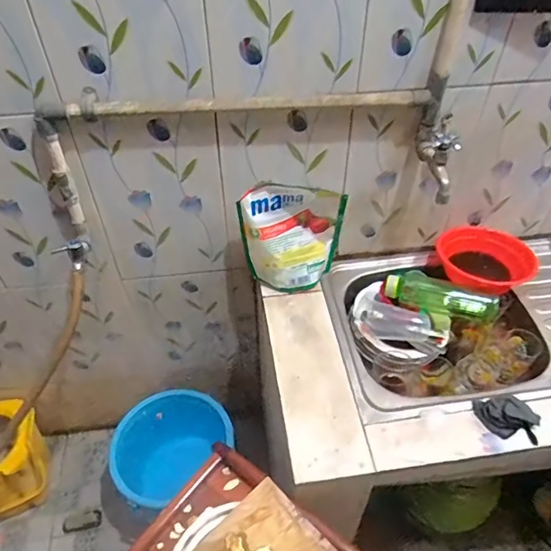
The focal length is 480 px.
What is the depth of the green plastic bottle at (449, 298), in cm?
99.1
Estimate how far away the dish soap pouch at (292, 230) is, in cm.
96.1
